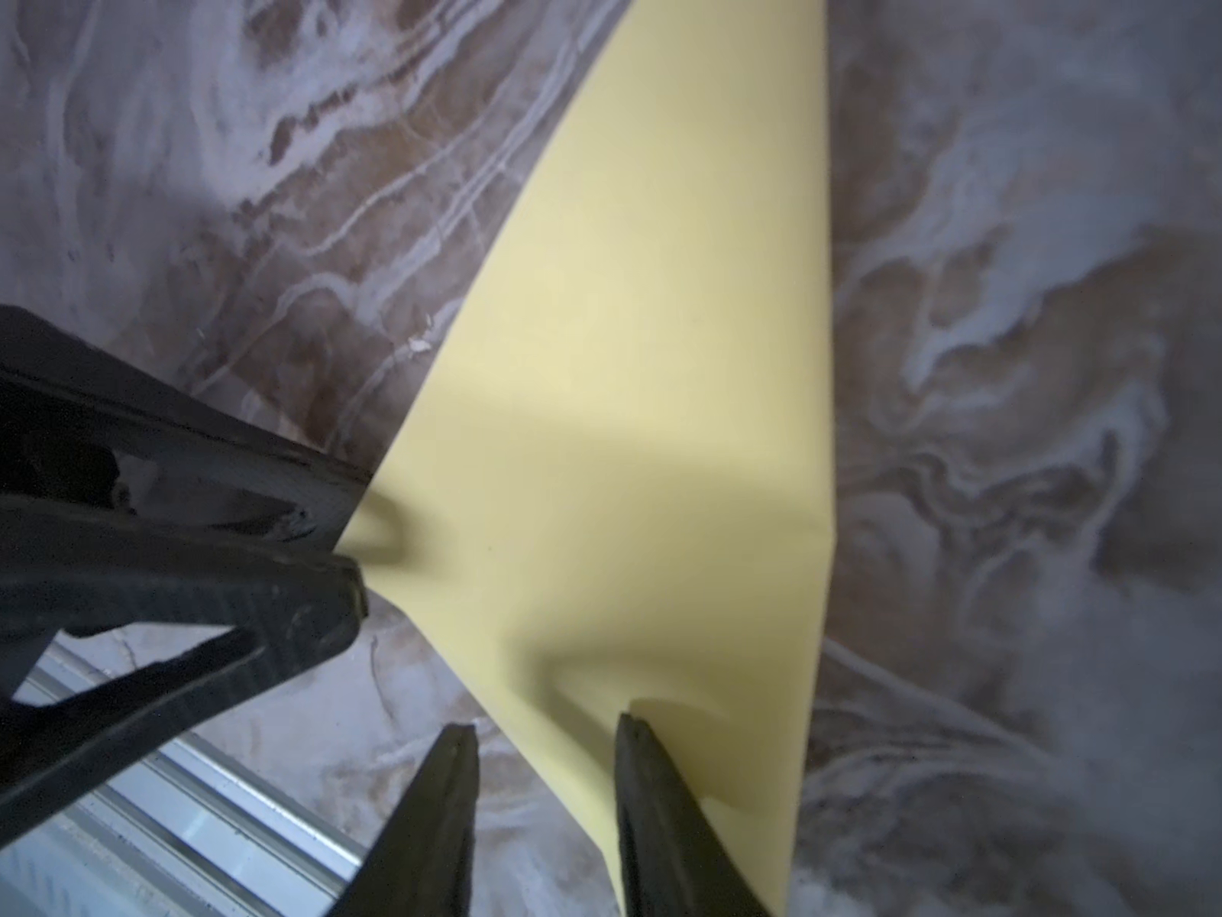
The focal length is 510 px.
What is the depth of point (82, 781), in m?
0.087
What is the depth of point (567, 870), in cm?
11.7
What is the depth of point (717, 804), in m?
0.097
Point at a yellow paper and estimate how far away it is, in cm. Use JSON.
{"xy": [591, 526], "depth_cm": 9.7}
